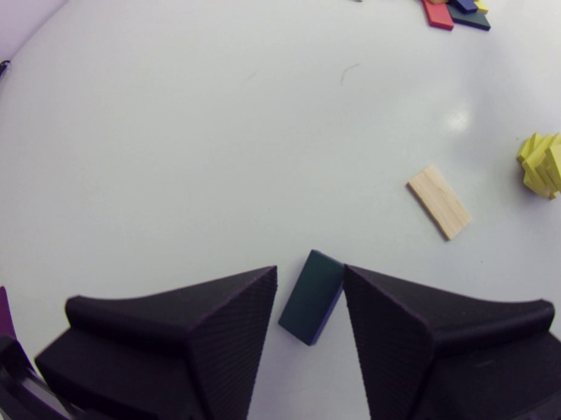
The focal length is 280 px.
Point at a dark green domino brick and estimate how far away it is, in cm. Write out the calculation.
Pixel: (313, 296)
Opposite edges: (293, 288), (334, 308)
Size in the image = √((334 − 293)² + (308 − 288)²) = 46 px
Actual size ≈ 2.3 cm
Depth = focal length × actual size ÷ size in the image = 280 × 2.3 ÷ 46 = 14.0 cm
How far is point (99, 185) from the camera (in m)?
0.161
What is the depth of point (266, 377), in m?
0.125
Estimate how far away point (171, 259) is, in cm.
14.4
